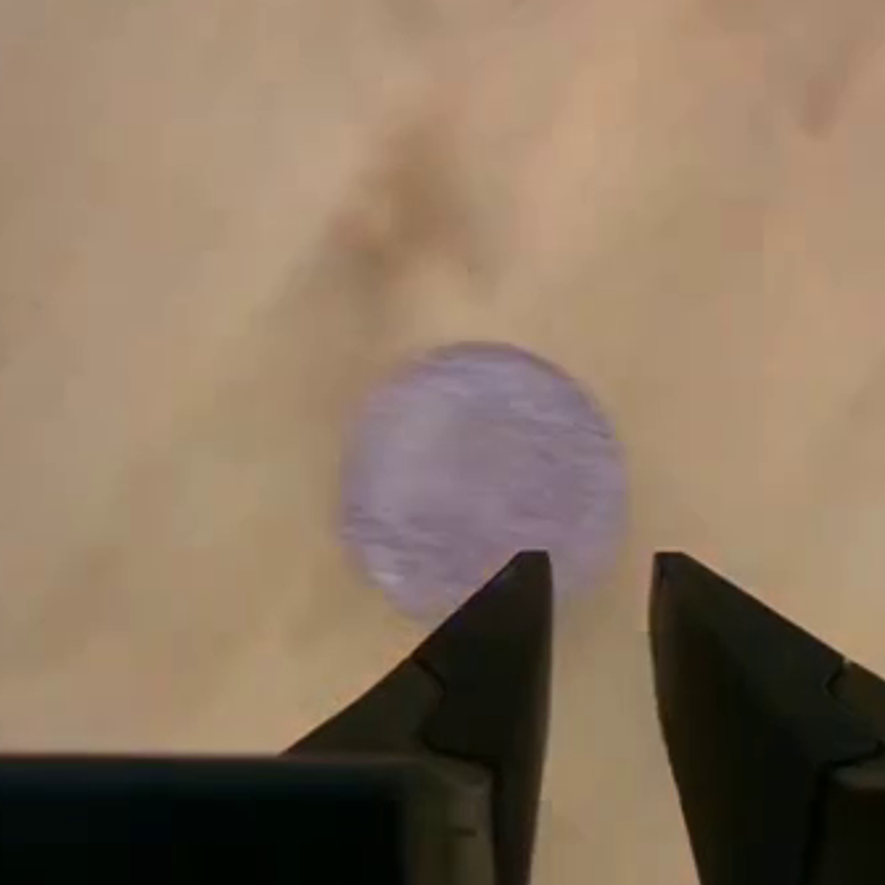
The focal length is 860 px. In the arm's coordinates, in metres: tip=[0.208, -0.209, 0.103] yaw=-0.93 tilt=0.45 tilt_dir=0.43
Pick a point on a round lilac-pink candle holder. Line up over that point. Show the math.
Round lilac-pink candle holder: pixel (476, 474)
Where the gripper would land: (512, 552)
Gap right in the picture ≈ -0.011 m
Gap up in the picture ≈ 0.018 m
Picture right, in the arm's axes = (cos(yaw), sin(yaw)) = (cos(-0.93), sin(-0.93)) = (0.598, -0.802)
Picture up, in the arm's axes = (-sin(yaw), cos(yaw)) = (0.802, 0.598)
Move = gap right * picture right + gap up * picture up = -0.011 * (0.598, -0.802) + 0.018 * (0.802, 0.598) = (0.008, 0.020) m
New position = tip + move = (0.208, -0.209) + (0.008, 0.020) = (0.216, -0.189) m
Length of the move = sqrt(0.008^2 + 0.020^2) = 0.022 m
Lined up already (within 0.02 m)? 0.022 >= 0.02, so no
